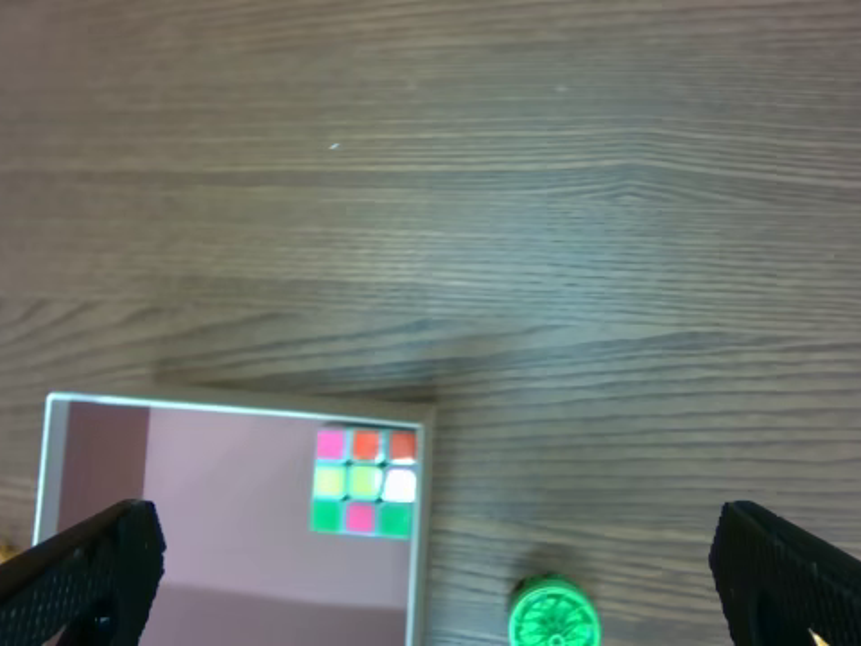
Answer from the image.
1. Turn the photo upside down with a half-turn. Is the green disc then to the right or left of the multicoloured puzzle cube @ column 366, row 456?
Left.
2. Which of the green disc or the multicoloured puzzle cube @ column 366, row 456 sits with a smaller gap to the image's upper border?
The multicoloured puzzle cube.
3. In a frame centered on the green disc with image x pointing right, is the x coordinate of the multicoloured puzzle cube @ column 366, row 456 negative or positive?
Negative.
